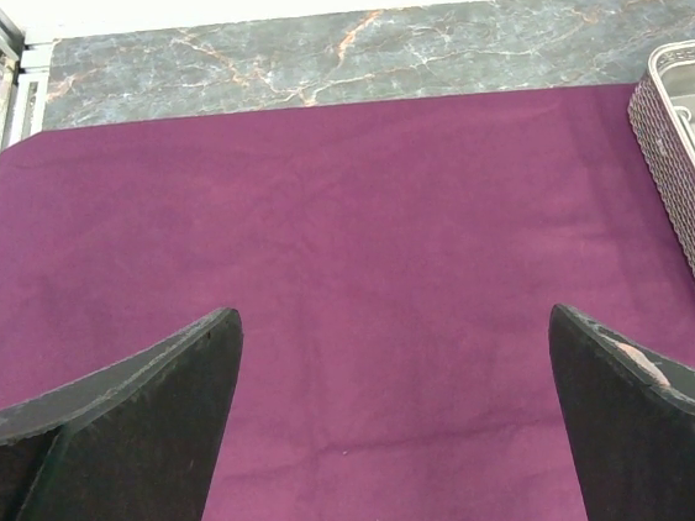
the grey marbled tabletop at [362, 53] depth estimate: 51.7 centimetres.
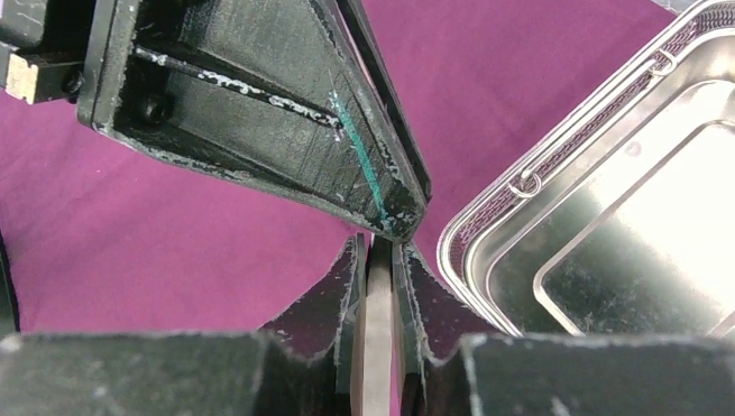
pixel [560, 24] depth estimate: 38.6 centimetres.
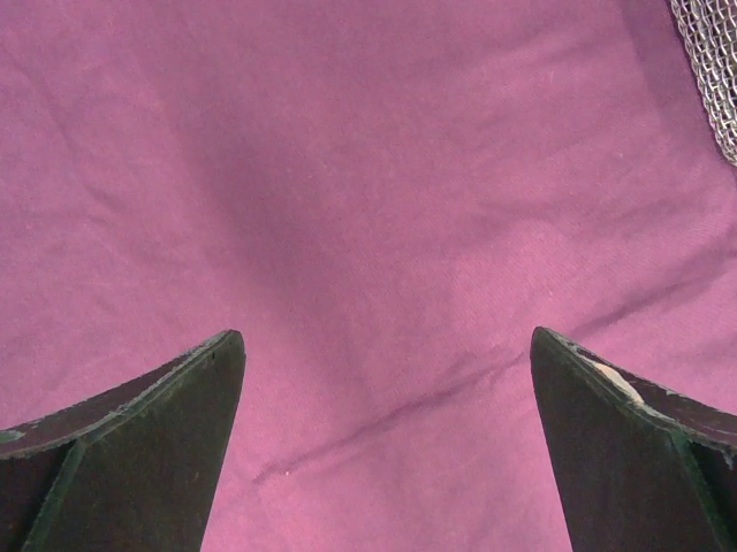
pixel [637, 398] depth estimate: 8.9 centimetres.
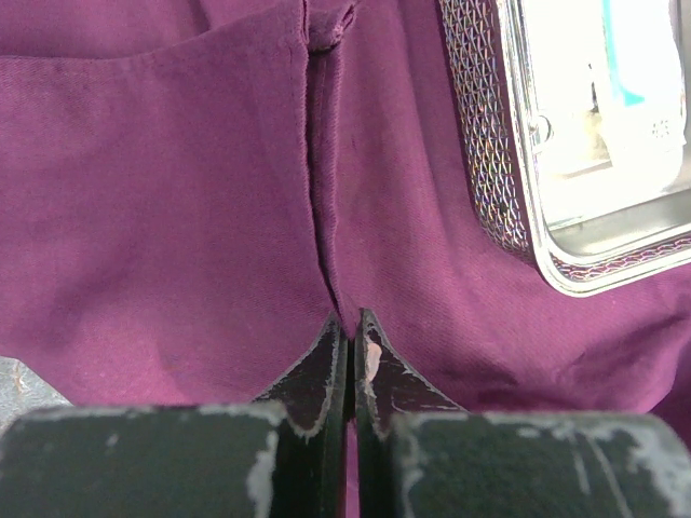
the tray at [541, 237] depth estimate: 18.5 centimetres.
